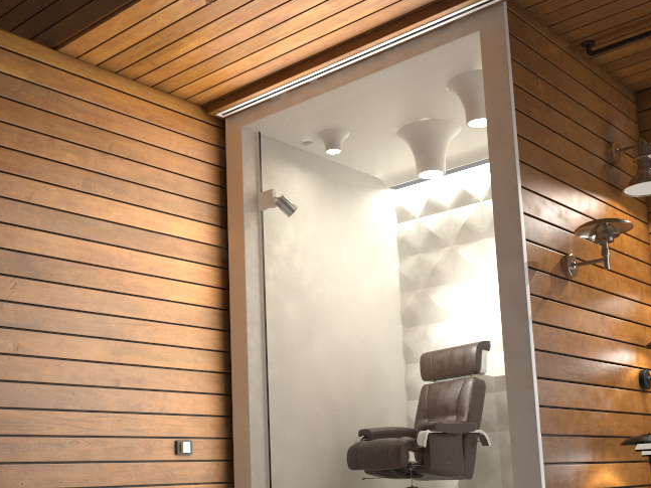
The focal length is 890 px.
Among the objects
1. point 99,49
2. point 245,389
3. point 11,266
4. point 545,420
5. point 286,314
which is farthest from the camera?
point 286,314

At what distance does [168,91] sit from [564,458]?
3.16m

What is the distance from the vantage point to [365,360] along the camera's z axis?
6.29 meters

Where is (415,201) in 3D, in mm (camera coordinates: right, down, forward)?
(679, -315, 6873)

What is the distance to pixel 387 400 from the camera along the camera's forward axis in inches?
252

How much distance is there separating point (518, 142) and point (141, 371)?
7.79 feet

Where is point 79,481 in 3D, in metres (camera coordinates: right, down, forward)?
(-1.28, 1.23, 4.50)

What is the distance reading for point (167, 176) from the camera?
5.42 m

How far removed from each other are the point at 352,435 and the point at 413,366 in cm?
85

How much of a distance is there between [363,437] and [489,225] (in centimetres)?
178

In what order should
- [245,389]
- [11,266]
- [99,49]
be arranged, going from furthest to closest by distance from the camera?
[245,389] → [99,49] → [11,266]

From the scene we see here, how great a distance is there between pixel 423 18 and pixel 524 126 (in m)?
0.77

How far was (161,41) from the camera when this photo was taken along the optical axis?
4.95 m

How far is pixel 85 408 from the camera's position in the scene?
462 centimetres

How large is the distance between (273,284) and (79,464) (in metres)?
1.75

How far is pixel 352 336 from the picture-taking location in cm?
623

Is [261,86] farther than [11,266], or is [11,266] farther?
[261,86]

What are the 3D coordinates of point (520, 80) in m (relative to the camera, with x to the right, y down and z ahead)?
(0.98, -0.81, 4.64)

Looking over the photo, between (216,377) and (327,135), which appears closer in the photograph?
(216,377)

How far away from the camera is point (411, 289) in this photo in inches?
266

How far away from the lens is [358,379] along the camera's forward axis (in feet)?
20.3

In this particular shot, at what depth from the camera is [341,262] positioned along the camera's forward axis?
6299mm

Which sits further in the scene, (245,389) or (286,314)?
(286,314)
